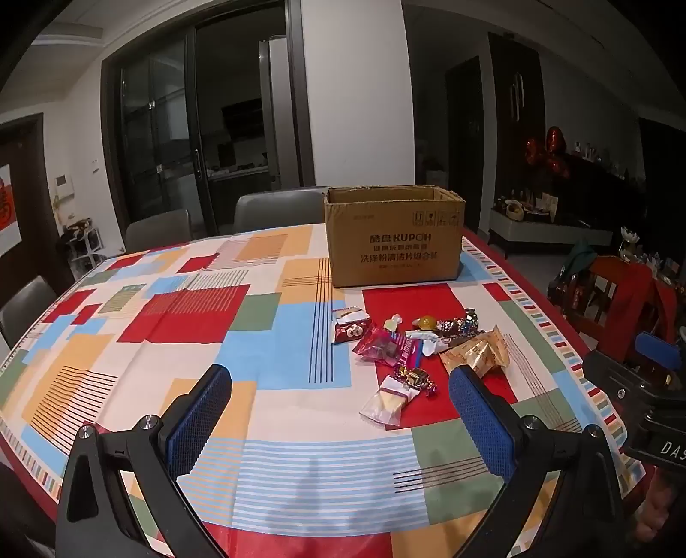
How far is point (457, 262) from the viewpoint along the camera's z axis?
0.446m

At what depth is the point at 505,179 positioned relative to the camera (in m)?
2.097

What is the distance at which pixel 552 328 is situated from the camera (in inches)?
12.68

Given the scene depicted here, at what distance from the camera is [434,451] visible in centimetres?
20.7

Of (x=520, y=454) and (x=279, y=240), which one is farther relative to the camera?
(x=279, y=240)

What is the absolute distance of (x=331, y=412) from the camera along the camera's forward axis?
259mm

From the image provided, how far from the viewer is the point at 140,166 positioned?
1374 mm

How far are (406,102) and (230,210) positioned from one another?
2.945 metres

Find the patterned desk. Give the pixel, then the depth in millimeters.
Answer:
[257,472], 198 millimeters

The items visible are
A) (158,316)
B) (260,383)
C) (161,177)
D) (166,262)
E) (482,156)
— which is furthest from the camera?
(482,156)

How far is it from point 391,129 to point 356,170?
1.085ft

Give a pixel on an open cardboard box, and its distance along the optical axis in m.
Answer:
(395,241), 0.422 m

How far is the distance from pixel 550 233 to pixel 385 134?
199.5cm

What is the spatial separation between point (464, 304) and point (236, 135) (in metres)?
4.009

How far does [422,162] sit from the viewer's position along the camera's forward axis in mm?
3390

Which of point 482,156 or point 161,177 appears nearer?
point 161,177

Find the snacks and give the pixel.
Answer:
(412,348)

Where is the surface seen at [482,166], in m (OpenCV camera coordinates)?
(1.558, -1.364, 2.333)

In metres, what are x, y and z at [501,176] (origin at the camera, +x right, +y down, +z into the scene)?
(1.610, -1.155, 2.087)

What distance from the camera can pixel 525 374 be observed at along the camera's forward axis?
26.3 cm
